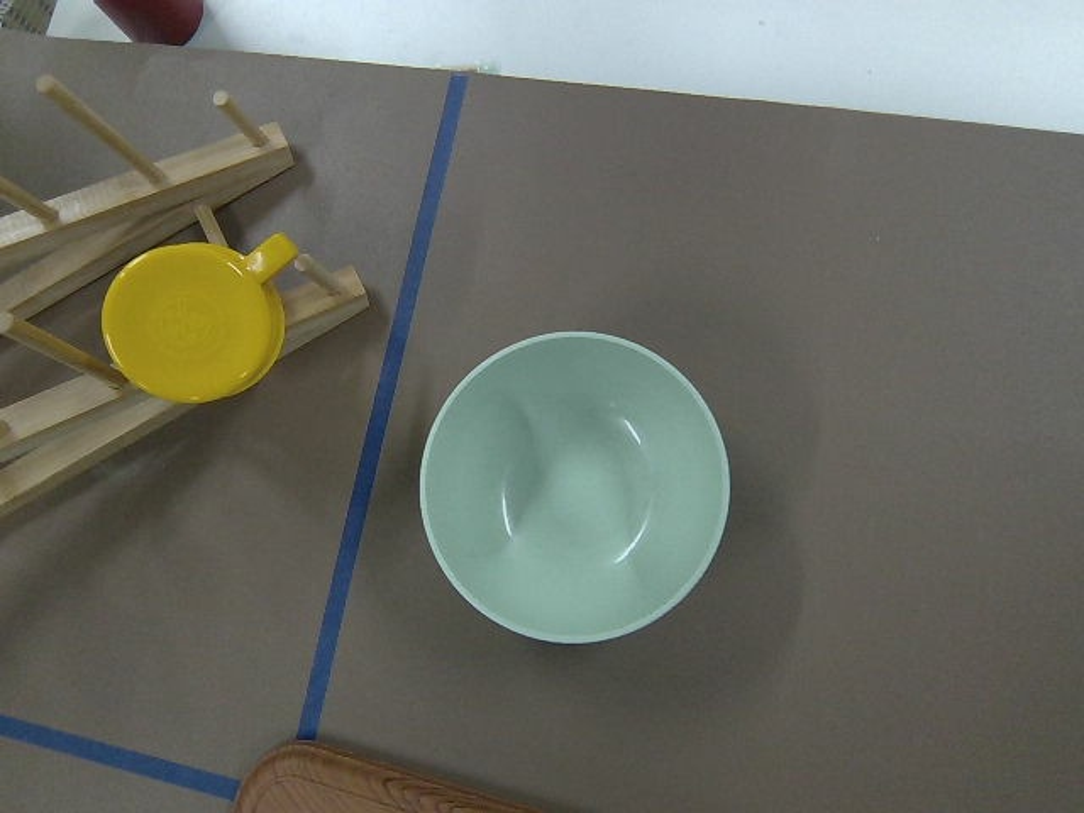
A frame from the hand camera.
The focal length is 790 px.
1. Give your best guess for how wide the pale green bowl is.
Roughly 5.2 inches
2. how far apart the pale green bowl at pixel (578, 473) and the yellow cup at pixel (193, 320)
Roughly 7.3 inches
3. Can you tell me whether the pale green bowl or the yellow cup is closer to the camera?
The yellow cup
